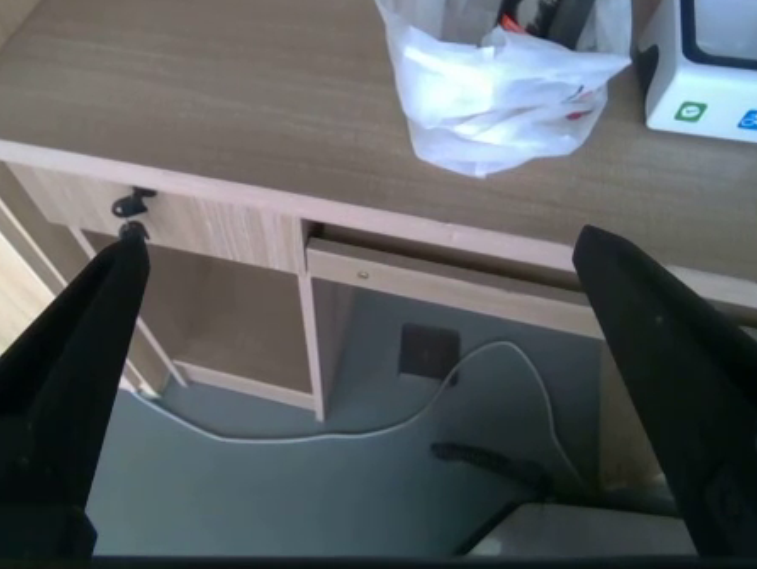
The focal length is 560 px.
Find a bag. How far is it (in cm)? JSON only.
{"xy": [494, 60], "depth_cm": 36.7}
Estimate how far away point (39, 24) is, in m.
0.556
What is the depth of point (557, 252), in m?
0.407
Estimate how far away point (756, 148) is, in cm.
44.3
